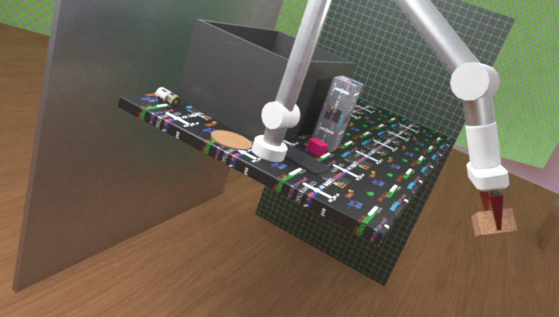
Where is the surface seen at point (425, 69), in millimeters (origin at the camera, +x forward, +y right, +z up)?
(1999, 604, 370)

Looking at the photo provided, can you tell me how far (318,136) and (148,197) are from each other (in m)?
0.931

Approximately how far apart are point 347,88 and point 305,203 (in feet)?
1.259

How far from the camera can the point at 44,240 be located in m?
1.537

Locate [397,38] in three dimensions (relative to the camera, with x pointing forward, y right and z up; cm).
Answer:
(202.5, 49.3, 50.2)

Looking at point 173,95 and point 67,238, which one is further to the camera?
point 67,238

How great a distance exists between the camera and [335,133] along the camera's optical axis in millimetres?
1302

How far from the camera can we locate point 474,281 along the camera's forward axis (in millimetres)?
2616

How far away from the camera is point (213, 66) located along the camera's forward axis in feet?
4.070

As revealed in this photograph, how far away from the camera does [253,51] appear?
1.170 metres

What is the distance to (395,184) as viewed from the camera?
125.7 cm

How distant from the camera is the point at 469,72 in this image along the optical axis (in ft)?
2.551

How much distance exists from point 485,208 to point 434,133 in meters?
1.134

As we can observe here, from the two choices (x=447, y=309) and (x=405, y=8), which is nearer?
(x=405, y=8)

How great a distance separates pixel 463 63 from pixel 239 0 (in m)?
1.297

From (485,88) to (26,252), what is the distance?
1.382m

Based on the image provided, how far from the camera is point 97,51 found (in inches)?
54.52

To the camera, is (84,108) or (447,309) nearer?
(84,108)

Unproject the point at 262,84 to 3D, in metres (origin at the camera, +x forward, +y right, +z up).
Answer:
(1.170, -0.041, 0.180)

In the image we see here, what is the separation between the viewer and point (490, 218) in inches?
32.17

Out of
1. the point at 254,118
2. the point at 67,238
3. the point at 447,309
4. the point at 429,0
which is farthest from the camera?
the point at 447,309

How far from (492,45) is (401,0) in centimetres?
118.5

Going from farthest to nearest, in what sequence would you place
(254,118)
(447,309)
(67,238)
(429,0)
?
(447,309)
(67,238)
(254,118)
(429,0)
